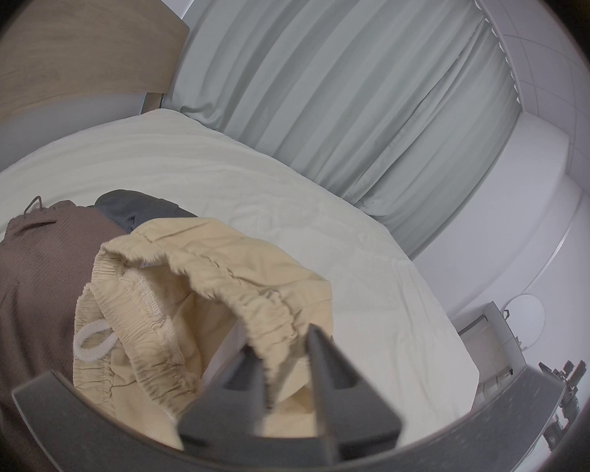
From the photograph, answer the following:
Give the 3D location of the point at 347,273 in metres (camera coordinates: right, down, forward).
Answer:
(0.151, 0.105, 0.473)

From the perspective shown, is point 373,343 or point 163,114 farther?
point 163,114

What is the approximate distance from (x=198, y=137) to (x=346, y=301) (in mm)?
793

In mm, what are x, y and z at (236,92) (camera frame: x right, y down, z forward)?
(-316, -799, 753)

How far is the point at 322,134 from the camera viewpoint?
0.993 m

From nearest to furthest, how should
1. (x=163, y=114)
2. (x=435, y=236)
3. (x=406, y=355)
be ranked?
(x=406, y=355), (x=163, y=114), (x=435, y=236)

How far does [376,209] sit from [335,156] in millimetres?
609

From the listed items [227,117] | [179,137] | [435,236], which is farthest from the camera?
[435,236]

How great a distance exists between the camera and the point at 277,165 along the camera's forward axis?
37.37 inches

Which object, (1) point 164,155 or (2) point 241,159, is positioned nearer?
(1) point 164,155

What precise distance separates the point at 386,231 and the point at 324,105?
112.7cm

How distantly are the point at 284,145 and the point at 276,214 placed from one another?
0.742 metres

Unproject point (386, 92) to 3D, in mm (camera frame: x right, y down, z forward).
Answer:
(600, -919, 830)

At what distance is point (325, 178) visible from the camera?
4.041 ft

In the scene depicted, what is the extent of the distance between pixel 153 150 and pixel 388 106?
1.308 metres

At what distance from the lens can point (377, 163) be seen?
1138 mm

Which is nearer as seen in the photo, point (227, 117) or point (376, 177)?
point (227, 117)

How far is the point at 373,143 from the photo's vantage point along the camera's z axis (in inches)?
42.74

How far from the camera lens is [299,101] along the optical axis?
83.8cm

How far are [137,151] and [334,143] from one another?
3.455 ft

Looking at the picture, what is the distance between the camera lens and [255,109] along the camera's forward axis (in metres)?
0.847

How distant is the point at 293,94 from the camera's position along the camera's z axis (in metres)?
0.800

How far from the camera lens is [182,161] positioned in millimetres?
398
